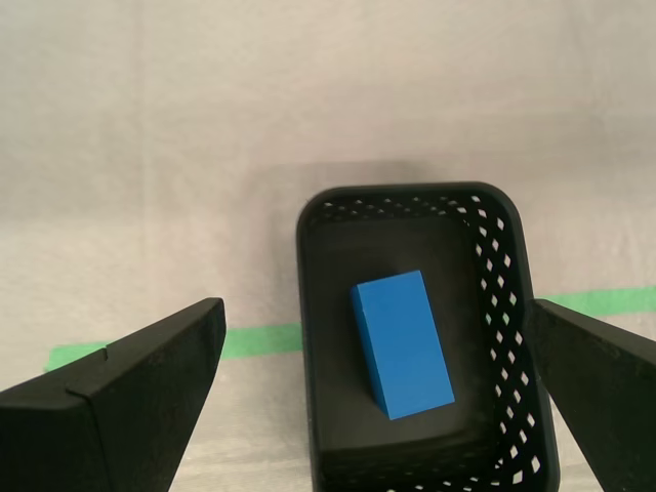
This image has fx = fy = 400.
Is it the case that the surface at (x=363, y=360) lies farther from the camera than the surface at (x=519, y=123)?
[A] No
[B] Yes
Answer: A
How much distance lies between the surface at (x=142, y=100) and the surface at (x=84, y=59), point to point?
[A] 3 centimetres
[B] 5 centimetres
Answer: B
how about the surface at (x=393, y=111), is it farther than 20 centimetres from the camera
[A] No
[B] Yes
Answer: B
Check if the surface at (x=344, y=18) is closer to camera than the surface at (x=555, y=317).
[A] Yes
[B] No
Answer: B
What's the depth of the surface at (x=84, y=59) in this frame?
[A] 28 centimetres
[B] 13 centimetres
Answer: A
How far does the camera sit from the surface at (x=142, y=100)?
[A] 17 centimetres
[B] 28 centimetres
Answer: B
